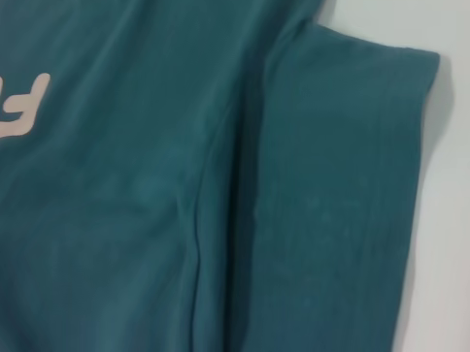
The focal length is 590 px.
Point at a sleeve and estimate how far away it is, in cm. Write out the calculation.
Position in the image: (321, 218)
Endpoints: (240, 182), (412, 210)
Apparent span = √((412 - 240)² + (210 - 182)²) = 174 px
Real span ≈ 8.6 cm
Distance from the camera = focal length · real span / apparent span = 590 · 8.6 / 174 = 29.2 cm
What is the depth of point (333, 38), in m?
0.327
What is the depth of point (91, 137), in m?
0.344
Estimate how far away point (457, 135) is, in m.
0.286
